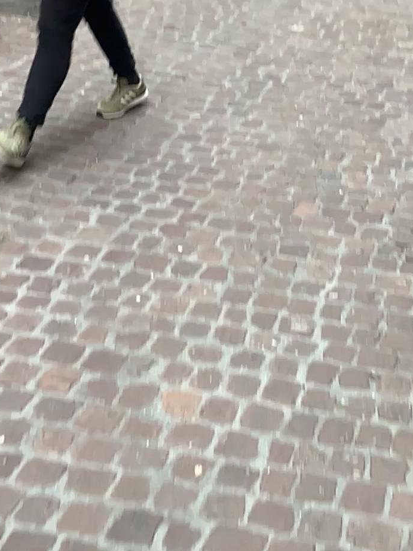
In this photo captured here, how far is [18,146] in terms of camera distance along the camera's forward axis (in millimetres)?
3620

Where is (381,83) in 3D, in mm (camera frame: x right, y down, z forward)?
(846, -926, 4513)

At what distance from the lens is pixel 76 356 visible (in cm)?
257

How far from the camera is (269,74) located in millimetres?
4610

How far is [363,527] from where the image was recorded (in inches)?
79.1

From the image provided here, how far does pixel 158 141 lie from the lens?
3.88 metres

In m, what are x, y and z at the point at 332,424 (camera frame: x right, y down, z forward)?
(0.30, 0.35, 2.31)

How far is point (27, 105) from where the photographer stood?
3.58 m

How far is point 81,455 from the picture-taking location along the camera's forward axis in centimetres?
222

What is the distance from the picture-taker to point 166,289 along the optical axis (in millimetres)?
2866

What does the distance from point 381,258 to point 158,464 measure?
46.0 inches

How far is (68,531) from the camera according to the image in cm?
202

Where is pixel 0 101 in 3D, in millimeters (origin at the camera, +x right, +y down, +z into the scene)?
(-895, -760, 4181)
